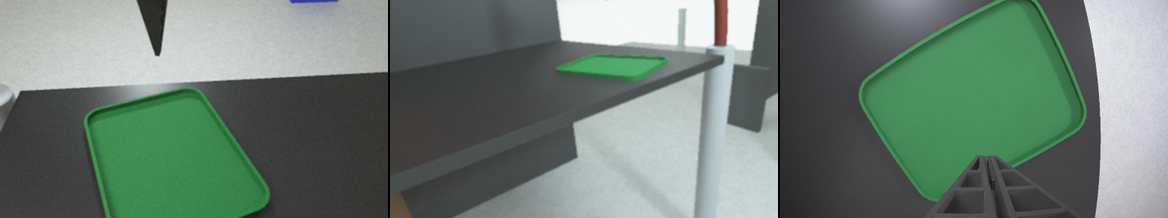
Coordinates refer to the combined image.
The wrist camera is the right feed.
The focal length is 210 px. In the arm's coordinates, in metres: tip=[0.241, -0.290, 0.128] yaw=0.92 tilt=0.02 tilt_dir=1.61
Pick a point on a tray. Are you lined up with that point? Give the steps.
Tray: pixel (975, 94)
Going straight down, the gripper lands at: (973, 101)
Error right in the image ≈ 0.003 m
Error up in the image ≈ 0.011 m
Image right, in the arm's axes = (cos(yaw), sin(yaw)) = (cos(0.92), sin(0.92)) = (0.606, 0.796)
Image up, in the arm's axes = (-sin(yaw), cos(yaw)) = (-0.796, 0.606)
Move = error right × image right + error up × image up = 0.003 × (0.606, 0.796) + 0.011 × (-0.796, 0.606) = (-0.007, 0.009) m
Target = tip + move = (0.241, -0.290) + (-0.007, 0.009) = (0.234, -0.281) m
Length of the move = √((-0.007)² + 0.009²) = 0.011 m
Lined up (within 0.02 m)? 0.011 < 0.02, so yes
